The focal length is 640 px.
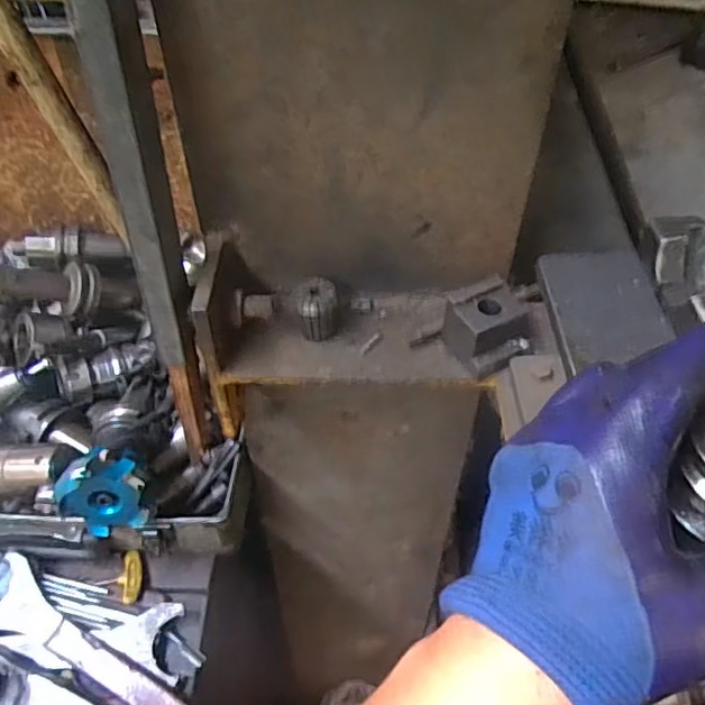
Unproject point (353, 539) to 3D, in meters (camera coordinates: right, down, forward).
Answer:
(0.001, 0.230, 0.795)

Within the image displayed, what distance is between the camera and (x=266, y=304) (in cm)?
44.2

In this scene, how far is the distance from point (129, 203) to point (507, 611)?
283 mm

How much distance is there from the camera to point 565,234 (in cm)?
76.0

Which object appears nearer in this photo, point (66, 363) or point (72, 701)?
point (72, 701)

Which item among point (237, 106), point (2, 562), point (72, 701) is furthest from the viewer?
point (2, 562)

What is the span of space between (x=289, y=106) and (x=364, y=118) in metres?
0.045

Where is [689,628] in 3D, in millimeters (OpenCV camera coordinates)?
(107, 88, 205)

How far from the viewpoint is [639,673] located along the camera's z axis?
8.00 inches

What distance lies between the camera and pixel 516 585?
8.88 inches

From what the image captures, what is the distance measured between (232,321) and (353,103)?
6.47 inches

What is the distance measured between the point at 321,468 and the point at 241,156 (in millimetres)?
366

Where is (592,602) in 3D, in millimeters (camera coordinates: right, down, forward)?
(79, 82, 212)

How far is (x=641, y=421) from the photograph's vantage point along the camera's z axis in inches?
8.87

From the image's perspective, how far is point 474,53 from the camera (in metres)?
0.355

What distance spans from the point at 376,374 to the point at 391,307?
0.063 metres

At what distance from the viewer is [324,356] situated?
45.6 cm

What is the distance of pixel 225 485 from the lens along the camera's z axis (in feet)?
2.072

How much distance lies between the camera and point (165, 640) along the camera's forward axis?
59.4 centimetres

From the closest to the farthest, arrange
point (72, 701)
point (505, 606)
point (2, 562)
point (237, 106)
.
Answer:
point (505, 606), point (237, 106), point (72, 701), point (2, 562)

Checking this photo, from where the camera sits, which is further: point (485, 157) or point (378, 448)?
point (378, 448)

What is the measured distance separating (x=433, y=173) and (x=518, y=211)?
0.063 m

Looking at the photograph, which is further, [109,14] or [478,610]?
[109,14]
